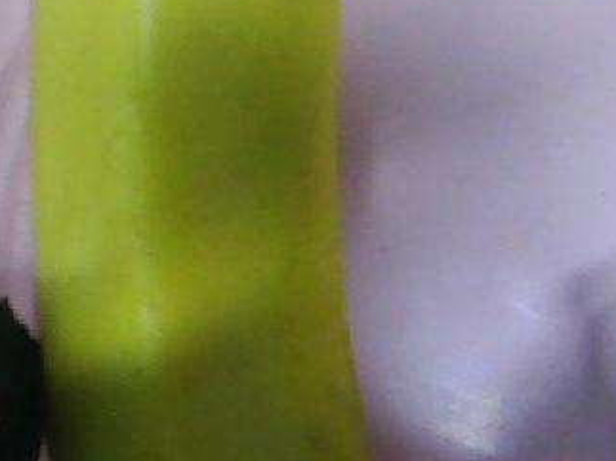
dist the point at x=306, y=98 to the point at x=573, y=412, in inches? 3.0 in
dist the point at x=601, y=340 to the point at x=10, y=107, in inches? 4.0 in
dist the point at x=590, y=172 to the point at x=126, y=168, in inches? 3.4 in
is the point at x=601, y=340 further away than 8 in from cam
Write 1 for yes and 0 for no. 0
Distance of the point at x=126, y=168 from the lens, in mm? 96 mm
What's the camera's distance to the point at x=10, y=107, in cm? 15.1 cm
